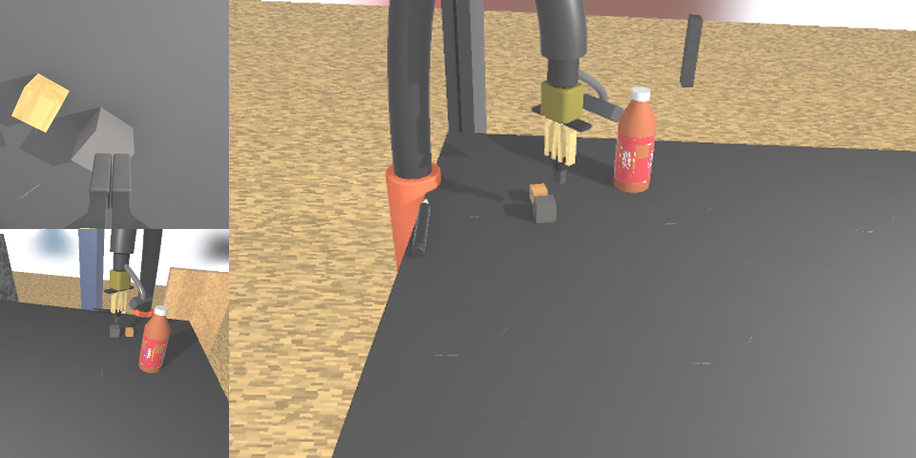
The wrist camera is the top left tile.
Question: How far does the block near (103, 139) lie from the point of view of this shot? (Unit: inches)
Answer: Estimated at 5.5 inches.

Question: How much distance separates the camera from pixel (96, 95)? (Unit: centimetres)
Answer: Somewhere near 16.0 centimetres.

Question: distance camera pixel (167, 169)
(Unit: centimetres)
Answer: Depth: 19.3 centimetres.

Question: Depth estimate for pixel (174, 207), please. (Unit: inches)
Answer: The depth is 8.6 inches.

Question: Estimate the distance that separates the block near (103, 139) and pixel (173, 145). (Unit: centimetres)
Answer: About 6.8 centimetres.

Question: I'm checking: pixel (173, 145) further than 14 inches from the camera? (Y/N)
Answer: N.

